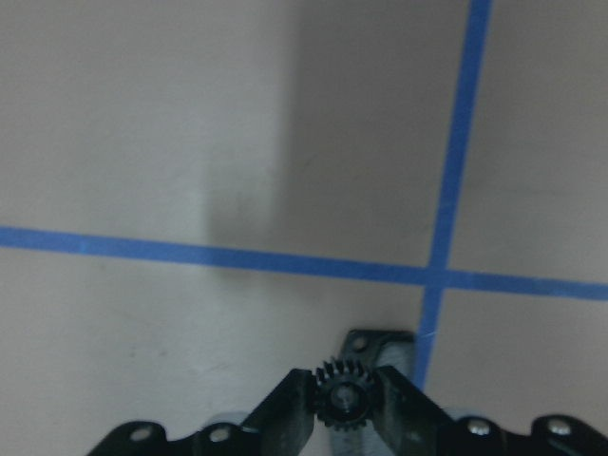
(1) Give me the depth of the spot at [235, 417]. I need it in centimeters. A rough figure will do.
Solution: ~23 centimeters
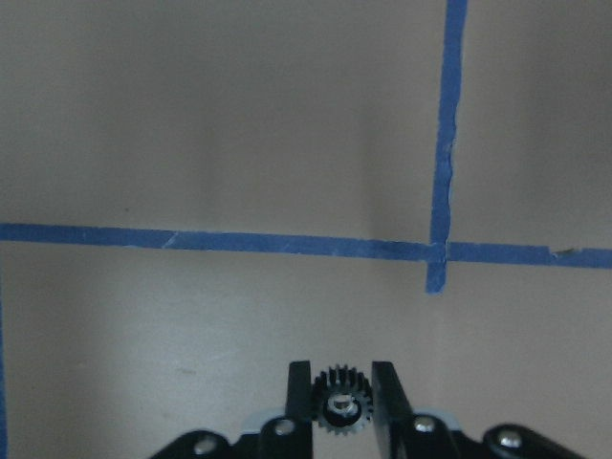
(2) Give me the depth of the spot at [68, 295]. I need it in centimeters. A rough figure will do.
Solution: ~24 centimeters
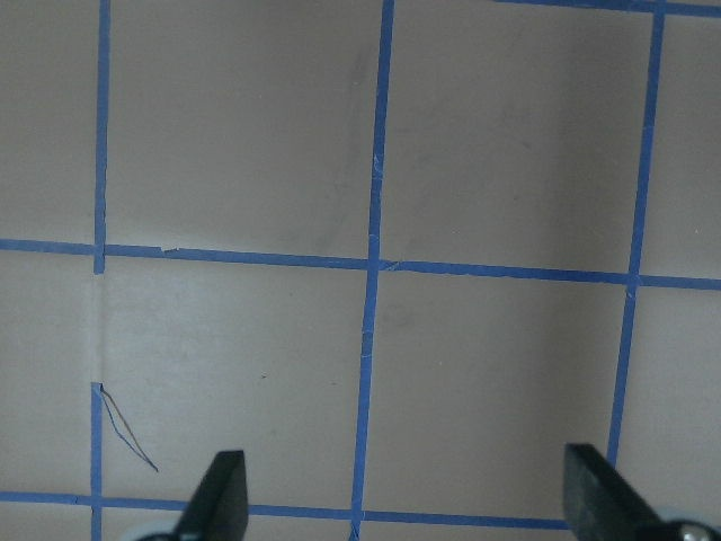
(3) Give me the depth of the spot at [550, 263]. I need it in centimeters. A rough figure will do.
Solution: ~48 centimeters
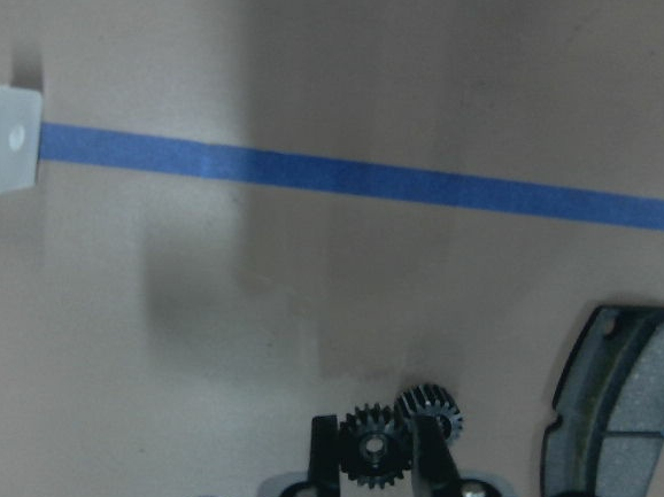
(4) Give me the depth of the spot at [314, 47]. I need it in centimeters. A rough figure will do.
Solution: ~15 centimeters
